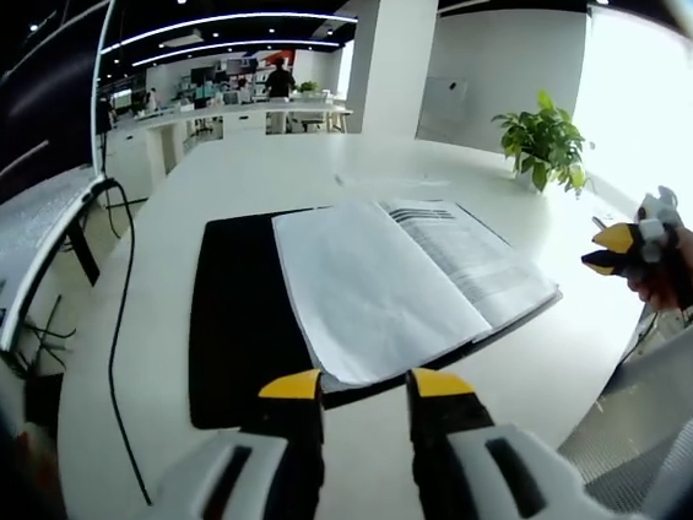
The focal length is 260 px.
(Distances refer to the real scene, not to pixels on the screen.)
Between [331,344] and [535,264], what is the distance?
0.37 m

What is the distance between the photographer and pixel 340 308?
10.36 inches

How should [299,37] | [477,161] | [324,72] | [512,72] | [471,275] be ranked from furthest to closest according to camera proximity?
1. [324,72]
2. [299,37]
3. [512,72]
4. [477,161]
5. [471,275]

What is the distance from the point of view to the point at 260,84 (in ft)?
11.97

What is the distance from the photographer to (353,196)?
1.618ft

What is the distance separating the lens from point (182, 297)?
0.26 metres

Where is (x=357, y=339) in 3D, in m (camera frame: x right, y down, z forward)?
(0.010, 0.074, 0.234)

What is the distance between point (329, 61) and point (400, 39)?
186.48 inches

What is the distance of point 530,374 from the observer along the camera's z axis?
200mm

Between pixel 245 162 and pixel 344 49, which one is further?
pixel 344 49

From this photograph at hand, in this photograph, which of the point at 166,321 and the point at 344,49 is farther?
the point at 344,49

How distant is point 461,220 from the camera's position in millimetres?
445

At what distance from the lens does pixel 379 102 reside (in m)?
2.50

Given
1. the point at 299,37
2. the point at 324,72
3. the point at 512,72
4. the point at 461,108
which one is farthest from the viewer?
the point at 324,72

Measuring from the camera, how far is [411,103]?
2.61 m

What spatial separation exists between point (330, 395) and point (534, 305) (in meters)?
0.27

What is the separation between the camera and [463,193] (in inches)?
23.18

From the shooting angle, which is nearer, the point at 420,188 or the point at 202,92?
the point at 420,188

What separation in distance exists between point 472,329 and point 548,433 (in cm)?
14.6

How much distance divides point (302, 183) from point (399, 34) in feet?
9.13

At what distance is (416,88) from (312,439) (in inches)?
130.00

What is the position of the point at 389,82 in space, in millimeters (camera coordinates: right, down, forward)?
(447, -1975, 2362)

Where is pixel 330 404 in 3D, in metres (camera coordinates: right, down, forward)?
(-0.014, 0.116, 0.185)
